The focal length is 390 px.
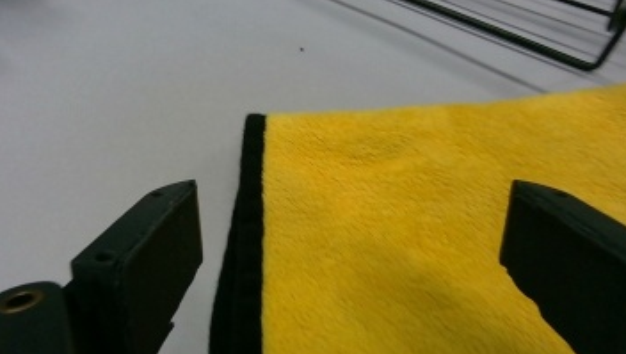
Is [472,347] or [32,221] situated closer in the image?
[472,347]

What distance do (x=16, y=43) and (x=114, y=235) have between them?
0.294m

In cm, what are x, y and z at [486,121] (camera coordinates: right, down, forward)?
(7.9, -2.5, 17.5)

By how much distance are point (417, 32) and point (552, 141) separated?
0.104 m

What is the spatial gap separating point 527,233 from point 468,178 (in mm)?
78

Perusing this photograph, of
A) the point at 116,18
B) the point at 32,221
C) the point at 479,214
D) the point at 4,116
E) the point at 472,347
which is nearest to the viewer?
the point at 472,347

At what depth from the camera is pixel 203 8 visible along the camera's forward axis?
0.898 ft

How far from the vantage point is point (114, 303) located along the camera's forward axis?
0.062m

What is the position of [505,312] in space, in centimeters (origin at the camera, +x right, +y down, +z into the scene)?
(6.6, 4.6, 13.1)

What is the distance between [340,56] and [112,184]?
143 millimetres

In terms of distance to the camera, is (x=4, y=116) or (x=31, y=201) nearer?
(x=31, y=201)

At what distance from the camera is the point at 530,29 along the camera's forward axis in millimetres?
220

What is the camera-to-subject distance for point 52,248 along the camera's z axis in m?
0.178

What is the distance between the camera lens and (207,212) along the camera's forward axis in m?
0.179

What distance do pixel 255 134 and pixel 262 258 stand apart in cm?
6.5

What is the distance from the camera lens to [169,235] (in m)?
0.079

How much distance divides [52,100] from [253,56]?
12.7 cm

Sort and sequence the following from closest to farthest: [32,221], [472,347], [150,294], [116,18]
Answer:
1. [150,294]
2. [472,347]
3. [32,221]
4. [116,18]

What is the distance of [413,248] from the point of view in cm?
14.7

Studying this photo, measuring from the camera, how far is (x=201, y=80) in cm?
23.0

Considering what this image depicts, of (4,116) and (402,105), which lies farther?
(4,116)

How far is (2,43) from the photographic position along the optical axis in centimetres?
28.0

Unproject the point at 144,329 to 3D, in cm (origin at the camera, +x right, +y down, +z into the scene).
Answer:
(-3.0, 2.7, 6.8)
